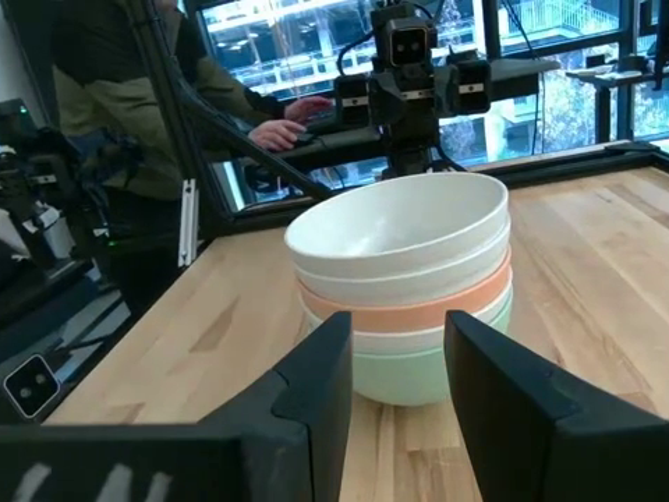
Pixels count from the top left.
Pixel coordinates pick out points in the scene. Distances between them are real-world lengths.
As the crow flies, point 618,400 to point 646,23 is 187 inches.
The distance from point 272,219 to point 226,283 is 8 inches.
Depth-wise, of point 646,23 and point 41,152, the nearer is point 41,152.
Of point 618,400 and point 272,219, the more distant from the viewpoint is point 272,219.
From where the picture was taken, point 226,283 is about 25 inches away.
In camera coordinates, point 329,445 has a depth of 3 inches.
Point 160,240 has a depth from the camera of 34 inches.
